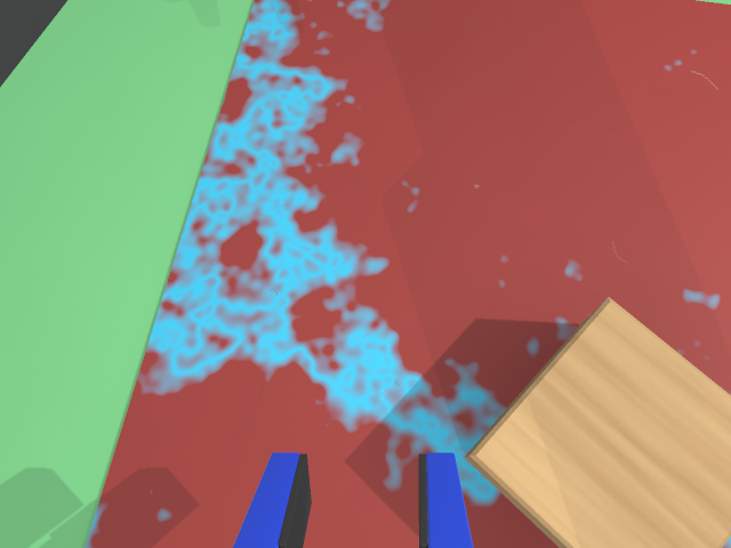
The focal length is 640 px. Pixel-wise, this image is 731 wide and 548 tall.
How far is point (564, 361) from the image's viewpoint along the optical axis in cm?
15.2

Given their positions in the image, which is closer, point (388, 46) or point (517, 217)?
point (517, 217)

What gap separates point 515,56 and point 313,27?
0.071 metres

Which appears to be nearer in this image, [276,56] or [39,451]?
[39,451]

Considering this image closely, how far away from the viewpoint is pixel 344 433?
186 mm

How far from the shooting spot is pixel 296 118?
0.217 m

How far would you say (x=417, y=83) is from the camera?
8.50 inches

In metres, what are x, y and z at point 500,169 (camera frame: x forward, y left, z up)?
(0.204, -0.043, 0.033)

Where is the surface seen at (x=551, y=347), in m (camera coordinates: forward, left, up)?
(0.186, -0.055, -0.022)

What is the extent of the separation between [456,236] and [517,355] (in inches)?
1.62

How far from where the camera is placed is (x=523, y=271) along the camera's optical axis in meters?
0.194

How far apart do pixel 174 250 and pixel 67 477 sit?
74 millimetres

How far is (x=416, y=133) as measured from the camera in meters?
0.211

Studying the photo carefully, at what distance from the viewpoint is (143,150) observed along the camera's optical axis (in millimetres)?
221

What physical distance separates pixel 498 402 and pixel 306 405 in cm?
5.6

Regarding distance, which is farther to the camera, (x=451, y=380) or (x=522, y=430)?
(x=451, y=380)

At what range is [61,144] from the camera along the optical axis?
22.5 centimetres
